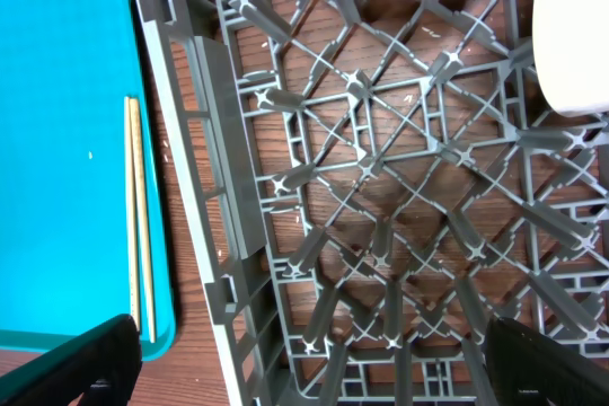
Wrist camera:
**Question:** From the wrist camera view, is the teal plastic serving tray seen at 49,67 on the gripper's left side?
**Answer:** Yep.

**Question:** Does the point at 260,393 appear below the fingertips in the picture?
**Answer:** Yep.

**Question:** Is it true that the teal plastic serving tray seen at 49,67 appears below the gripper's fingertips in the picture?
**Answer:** Nope.

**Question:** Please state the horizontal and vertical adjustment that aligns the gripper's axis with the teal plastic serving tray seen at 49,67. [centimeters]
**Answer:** Left by 25.1 cm; up by 4.5 cm.

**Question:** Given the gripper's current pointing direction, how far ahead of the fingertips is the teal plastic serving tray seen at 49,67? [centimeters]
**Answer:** ~29.1 cm.

